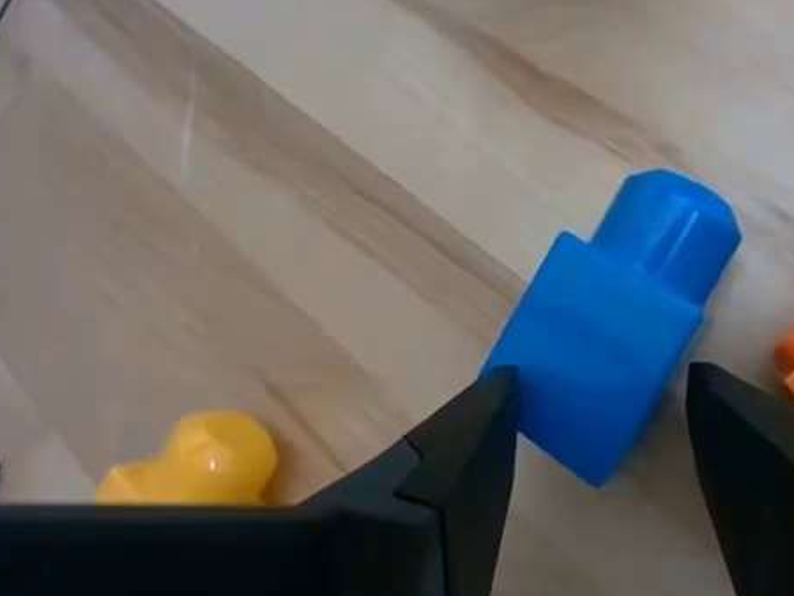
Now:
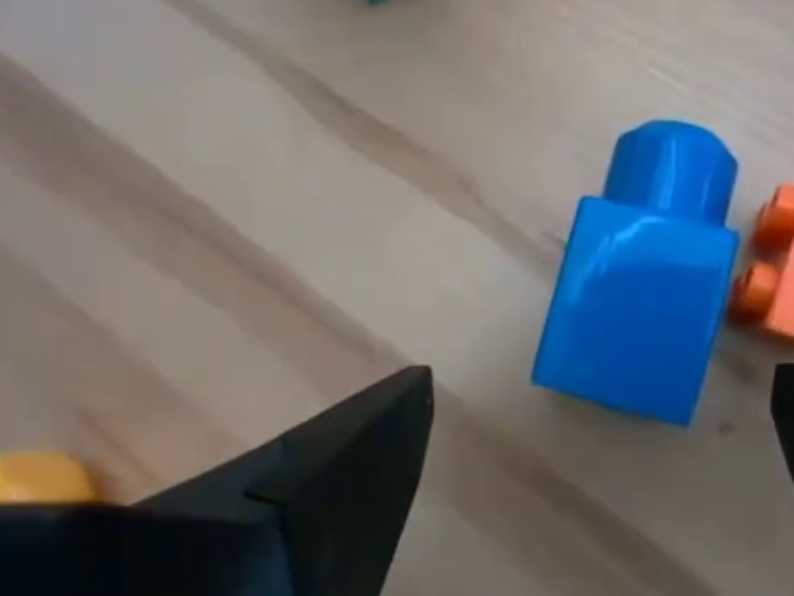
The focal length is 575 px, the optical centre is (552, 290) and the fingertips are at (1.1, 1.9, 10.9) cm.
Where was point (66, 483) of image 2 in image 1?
[257, 447]
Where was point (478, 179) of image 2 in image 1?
[674, 140]
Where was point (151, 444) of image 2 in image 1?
[332, 418]
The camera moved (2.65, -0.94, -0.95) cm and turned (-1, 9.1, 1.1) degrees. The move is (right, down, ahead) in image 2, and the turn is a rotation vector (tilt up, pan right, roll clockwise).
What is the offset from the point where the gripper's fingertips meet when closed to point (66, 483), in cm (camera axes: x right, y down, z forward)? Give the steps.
In image 1: (257, 447)
Lens distortion: small
With the camera's turn undone = (257, 447) rotated by (1, -9.1, -1.1) degrees = (136, 459)
Parallax in x = 136 − 66 = 70 px
Pixels from centre = 136 − 552 = -416 px
Depth = (focal length × move right − pixels from centre × move ahead) / parallax = (575 × 2.65 − (-416) × (-0.95)) / 70 = (1523.75 − 395.2) / 70 = 1128.55 / 70 = 16.1 cm
Right of the camera ≈ -13.8 cm
Down from the camera ≈ 5.5 cm
Offset = (right, down, depth) − fingertips = (-13.8, 5.5, 16.1) − (1.1, 1.9, 10.9) = (-14.9, 3.6, 5.2) cm
Would the fingertips close on that exact spot? no
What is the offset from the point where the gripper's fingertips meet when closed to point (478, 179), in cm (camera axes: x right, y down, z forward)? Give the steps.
In image 1: (674, 140)
Lens distortion: small
With the camera's turn undone = (674, 140) rotated by (1, -9.1, -1.1) degrees = (578, 131)
Parallax in x = 578 − 478 = 100 px
Pixels from centre = 578 − 552 = 26 px
Depth = (focal length × move right − pixels from centre × move ahead) / parallax = (575 × 2.65 − 26 × (-0.95)) / 100 = (1523.75 − (-24.7)) / 100 = 1548.45 / 100 = 15.5 cm
Right of the camera = (x − centre x) × depth / focal length = (478 − 552) × 15.5 / 575 = -2.0 cm
Down from the camera = (y − centre y) × depth / focal length = (179 − 290) × 15.5 / 575 = -3.0 cm
Offset = (right, down, depth) − fingertips = (-2.0, -3.0, 15.5) − (1.1, 1.9, 10.9) = (-3.1, -4.9, 4.6) cm
Would the fingertips close on that exact spot? no
